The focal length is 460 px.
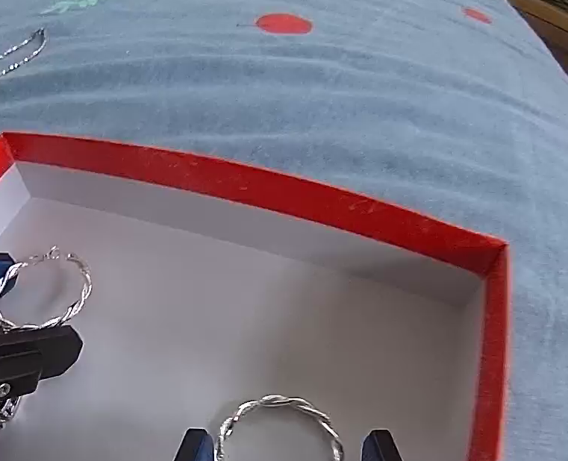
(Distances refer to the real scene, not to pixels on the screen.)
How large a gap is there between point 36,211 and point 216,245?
0.276ft

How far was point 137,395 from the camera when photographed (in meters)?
0.13

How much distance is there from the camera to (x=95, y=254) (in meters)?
0.17

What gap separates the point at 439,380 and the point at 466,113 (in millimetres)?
195

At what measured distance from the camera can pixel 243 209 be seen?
6.31 inches

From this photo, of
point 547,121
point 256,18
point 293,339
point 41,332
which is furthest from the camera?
point 256,18

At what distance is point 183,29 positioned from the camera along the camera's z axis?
321 mm

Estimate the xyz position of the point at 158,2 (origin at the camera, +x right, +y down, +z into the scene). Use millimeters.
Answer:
(-109, -208, 366)

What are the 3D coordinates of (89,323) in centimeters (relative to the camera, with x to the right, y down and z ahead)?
(-6.7, 3.0, 14.7)

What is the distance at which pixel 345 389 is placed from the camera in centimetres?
13.8

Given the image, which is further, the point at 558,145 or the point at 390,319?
the point at 558,145

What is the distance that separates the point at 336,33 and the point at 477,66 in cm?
12.3

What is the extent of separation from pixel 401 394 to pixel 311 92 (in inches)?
7.20

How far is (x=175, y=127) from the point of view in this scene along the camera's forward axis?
22.6 centimetres

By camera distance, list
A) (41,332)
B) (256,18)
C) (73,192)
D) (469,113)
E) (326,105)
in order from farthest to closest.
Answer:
(256,18), (469,113), (326,105), (73,192), (41,332)

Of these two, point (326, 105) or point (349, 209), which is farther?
point (326, 105)

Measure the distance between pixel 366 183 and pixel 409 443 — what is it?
0.388 feet

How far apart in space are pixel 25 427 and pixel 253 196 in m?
0.11

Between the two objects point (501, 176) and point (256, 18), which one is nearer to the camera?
point (501, 176)

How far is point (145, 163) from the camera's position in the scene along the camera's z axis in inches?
6.27

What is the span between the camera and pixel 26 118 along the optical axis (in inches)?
8.93

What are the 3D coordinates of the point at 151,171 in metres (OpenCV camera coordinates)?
(-0.047, -0.022, 0.161)

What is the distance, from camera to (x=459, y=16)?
0.47 m
